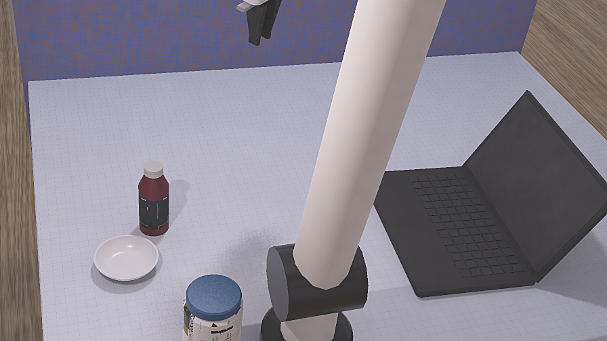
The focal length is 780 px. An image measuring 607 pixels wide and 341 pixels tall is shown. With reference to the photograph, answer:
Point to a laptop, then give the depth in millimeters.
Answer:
(494, 208), 1396 millimeters

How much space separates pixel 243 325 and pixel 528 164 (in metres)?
0.58

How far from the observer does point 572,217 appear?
1.25 meters

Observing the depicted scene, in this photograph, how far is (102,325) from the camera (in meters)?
1.12

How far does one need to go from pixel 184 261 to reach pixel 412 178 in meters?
0.47

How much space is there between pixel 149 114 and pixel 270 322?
0.61m

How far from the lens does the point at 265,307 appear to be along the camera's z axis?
117.6cm

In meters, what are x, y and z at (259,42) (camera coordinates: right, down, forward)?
(-0.067, -0.192, 1.167)

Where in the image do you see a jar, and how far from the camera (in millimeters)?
(213,310), 970 millimeters

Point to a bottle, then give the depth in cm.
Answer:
(153, 200), 122.6 cm

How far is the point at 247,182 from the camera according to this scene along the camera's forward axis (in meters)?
1.41

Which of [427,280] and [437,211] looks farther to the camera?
[437,211]

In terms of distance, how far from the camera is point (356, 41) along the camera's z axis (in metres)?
0.73

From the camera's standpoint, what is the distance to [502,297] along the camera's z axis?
4.093 feet

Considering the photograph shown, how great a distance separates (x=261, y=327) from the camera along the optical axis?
1.10 meters

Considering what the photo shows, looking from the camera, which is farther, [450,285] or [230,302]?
[450,285]

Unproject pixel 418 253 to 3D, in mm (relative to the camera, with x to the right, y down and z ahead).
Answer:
(190, 138, 1291)

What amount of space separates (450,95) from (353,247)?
0.87 m

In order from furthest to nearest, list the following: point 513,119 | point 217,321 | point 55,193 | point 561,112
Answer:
point 561,112 → point 513,119 → point 55,193 → point 217,321

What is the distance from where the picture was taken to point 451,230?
134.5 cm

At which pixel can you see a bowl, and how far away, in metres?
(126, 257), 1.223 metres
